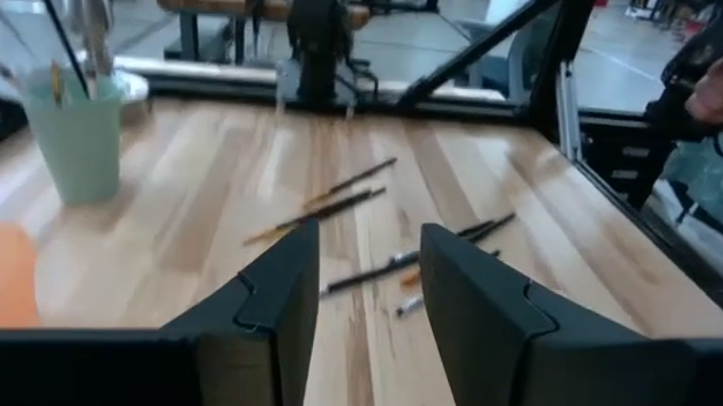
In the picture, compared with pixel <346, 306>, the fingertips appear higher.
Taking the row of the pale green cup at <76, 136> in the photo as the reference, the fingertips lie below it.
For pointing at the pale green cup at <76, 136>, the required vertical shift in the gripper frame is down.
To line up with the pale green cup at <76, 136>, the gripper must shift left.
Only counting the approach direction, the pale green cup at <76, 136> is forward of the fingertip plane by 0.279m.
